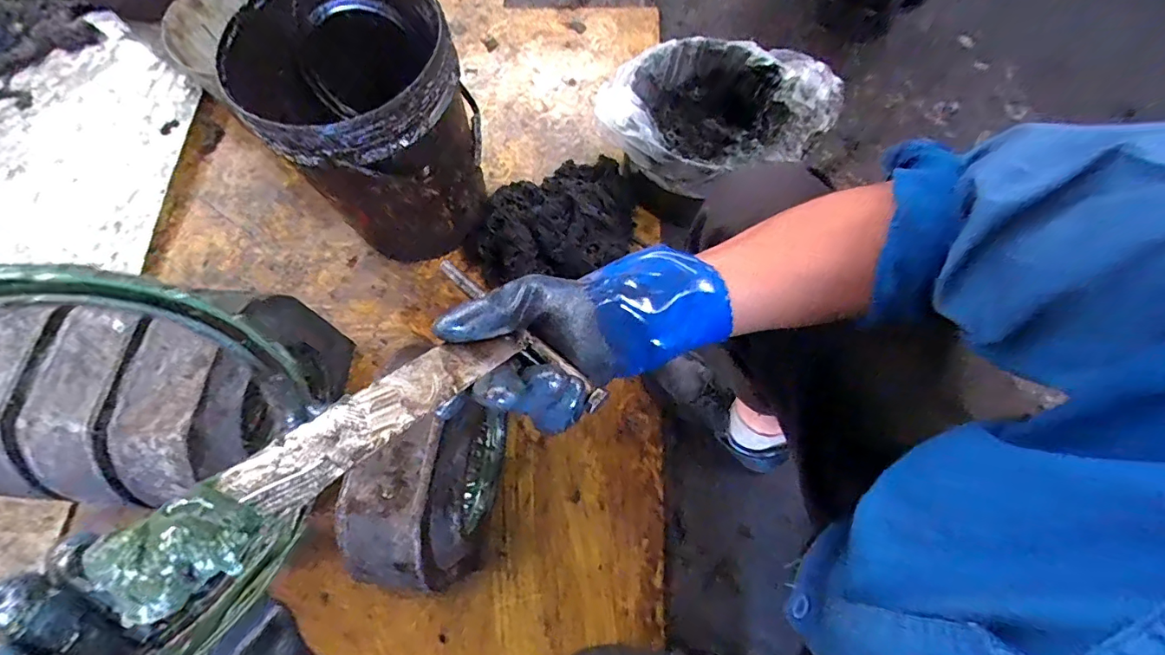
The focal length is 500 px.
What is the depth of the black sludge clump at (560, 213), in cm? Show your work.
Opposite edges: (467, 258), (633, 193)
Physical span ~ 34.6 cm
Apparent span = sqrt((633 - 467)**2 + (258 - 193)**2) = 178 px
Depth = focal length * physical span / apparent span = 500 * 34.6 / 178 = 97.2 cm
